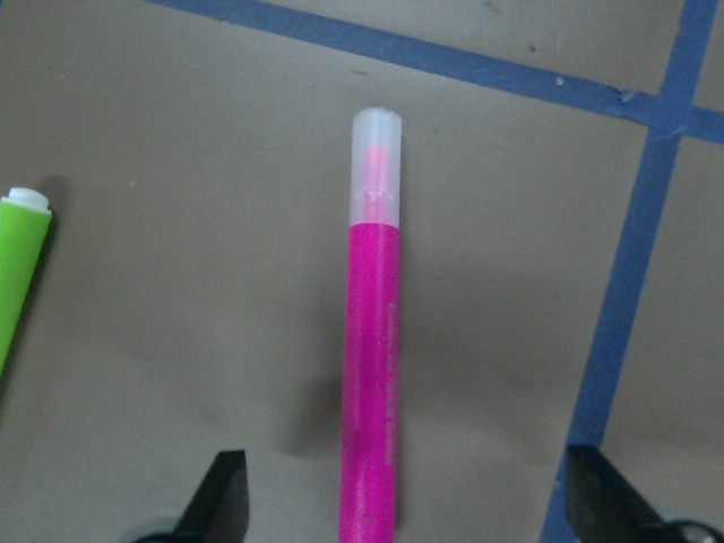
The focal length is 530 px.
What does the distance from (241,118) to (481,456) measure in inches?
5.20

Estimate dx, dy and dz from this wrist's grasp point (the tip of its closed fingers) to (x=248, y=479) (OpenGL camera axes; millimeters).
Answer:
(-47, -6, -2)

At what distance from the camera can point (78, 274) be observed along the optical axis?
0.176 m

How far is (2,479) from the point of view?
0.170 metres

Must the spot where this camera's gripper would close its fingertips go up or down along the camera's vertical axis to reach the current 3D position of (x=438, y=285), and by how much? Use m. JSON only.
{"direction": "up", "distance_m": 0.053}

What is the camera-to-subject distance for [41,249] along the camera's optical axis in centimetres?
17.6

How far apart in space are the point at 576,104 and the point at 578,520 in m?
0.121

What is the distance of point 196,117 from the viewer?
0.585 ft

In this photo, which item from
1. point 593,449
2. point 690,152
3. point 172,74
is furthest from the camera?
point 172,74

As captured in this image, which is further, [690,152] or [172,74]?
[172,74]

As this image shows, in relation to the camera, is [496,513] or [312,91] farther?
[312,91]

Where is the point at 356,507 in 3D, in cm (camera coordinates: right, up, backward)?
(-0.2, -6.5, -14.6)

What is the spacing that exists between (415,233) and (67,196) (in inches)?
4.70

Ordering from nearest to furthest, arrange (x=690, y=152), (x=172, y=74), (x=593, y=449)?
(x=593, y=449) → (x=690, y=152) → (x=172, y=74)

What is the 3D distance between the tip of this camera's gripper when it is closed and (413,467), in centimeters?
0.4

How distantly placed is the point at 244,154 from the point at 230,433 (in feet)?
0.296

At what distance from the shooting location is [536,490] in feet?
0.501

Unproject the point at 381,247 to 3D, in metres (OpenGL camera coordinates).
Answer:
(0.005, 0.007, -0.156)

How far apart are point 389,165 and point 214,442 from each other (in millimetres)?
102

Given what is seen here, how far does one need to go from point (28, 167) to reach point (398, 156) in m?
0.129

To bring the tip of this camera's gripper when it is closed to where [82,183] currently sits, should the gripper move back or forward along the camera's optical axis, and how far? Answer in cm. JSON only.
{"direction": "forward", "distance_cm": 2.0}

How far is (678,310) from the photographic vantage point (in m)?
0.155

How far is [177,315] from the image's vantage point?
17.1 centimetres

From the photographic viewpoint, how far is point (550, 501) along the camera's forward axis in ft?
0.499

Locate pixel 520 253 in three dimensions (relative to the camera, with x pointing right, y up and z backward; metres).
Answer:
(0.048, 0.005, -0.161)

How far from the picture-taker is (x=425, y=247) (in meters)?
0.165
